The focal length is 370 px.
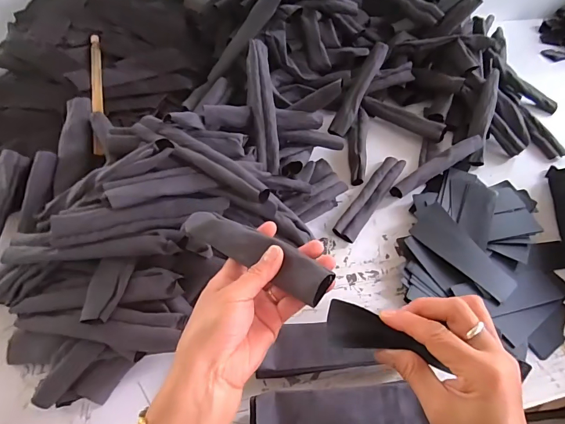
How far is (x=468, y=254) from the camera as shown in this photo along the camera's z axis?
1.569 ft

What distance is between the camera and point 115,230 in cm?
42.2

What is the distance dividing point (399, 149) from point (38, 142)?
55.3cm

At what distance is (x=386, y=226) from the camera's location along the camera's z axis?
1.761 feet

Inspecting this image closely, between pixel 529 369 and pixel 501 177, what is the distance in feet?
1.054

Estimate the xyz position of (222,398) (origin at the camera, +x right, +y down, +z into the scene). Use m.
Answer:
(-0.043, 0.138, 0.278)

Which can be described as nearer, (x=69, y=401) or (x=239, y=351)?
(x=239, y=351)

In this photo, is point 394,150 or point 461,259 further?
point 394,150

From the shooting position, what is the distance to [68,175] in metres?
0.514

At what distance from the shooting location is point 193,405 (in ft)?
0.885

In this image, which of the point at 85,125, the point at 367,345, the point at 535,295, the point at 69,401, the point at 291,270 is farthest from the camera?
the point at 85,125

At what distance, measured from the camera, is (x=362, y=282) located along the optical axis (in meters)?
0.481

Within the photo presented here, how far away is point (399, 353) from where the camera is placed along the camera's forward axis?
274 millimetres

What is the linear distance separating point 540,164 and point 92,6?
0.852 meters

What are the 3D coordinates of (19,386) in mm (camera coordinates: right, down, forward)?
(-271, 182, 411)

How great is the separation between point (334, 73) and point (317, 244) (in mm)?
480

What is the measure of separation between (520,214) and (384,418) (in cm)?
37.1

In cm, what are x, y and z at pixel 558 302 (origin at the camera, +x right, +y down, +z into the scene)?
(36.2, 11.8, 44.7)

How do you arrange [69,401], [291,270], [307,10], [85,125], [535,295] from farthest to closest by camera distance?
[307,10] → [85,125] → [535,295] → [69,401] → [291,270]

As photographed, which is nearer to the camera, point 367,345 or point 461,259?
point 367,345

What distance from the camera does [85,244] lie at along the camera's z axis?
0.422 metres

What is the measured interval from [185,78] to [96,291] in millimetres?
415

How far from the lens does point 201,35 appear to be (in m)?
0.734
